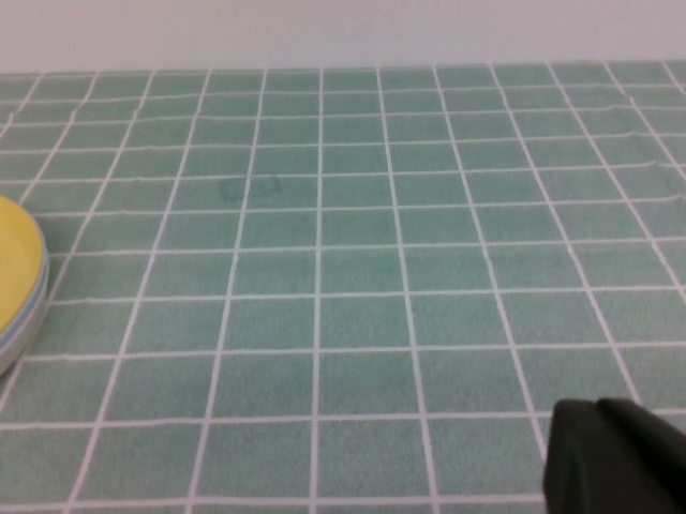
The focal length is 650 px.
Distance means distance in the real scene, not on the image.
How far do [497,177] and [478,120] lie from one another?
65 millimetres

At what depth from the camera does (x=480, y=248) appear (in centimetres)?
34.7

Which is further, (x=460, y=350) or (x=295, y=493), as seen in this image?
(x=460, y=350)

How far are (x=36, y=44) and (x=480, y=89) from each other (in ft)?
1.073

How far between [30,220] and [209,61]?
0.207 meters

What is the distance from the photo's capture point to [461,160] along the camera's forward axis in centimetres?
40.7

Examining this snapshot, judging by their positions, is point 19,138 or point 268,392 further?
point 19,138

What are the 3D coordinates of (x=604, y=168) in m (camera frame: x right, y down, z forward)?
(0.164, -0.059, 0.398)

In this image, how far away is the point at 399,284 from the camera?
12.92 inches

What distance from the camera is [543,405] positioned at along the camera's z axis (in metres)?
0.276

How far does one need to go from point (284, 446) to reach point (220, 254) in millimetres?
122

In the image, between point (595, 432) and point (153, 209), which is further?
point (153, 209)

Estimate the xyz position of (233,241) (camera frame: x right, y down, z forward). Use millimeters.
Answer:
(-55, -13, 353)

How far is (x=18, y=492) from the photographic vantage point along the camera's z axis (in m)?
0.250

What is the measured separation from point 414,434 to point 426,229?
0.427ft

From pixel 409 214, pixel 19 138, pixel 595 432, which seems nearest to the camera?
pixel 595 432

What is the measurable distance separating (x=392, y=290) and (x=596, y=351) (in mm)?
98

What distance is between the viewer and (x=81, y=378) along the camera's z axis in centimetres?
28.8

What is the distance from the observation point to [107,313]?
316mm

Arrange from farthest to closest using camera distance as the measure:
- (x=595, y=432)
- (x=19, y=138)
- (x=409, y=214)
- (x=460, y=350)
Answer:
(x=19, y=138) → (x=409, y=214) → (x=460, y=350) → (x=595, y=432)

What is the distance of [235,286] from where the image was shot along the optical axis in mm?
328

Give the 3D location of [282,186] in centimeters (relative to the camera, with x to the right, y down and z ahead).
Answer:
(-3.1, -4.7, 38.8)

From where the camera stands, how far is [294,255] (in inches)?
13.56
